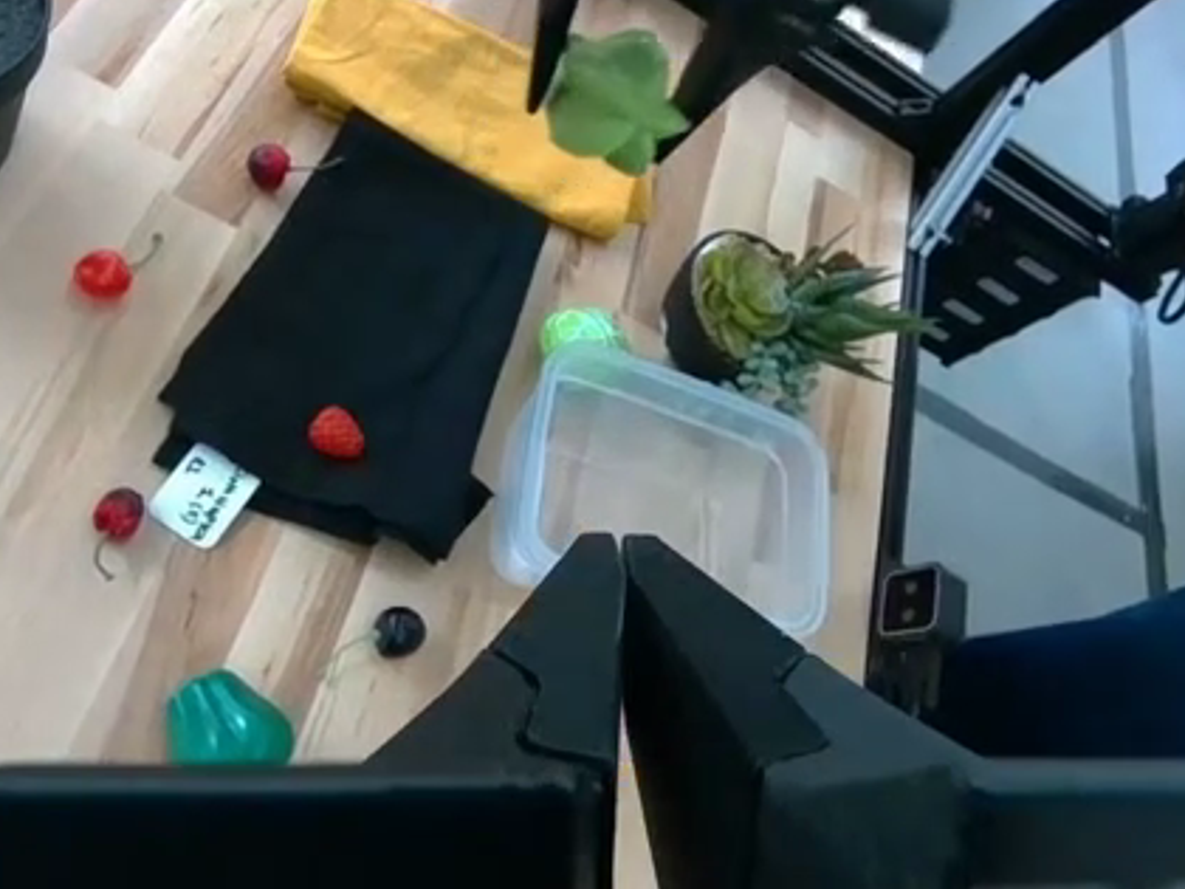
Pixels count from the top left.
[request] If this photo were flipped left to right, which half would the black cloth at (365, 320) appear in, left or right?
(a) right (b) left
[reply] (a) right
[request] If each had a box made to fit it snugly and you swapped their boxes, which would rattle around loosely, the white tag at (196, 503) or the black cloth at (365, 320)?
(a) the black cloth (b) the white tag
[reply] (b) the white tag
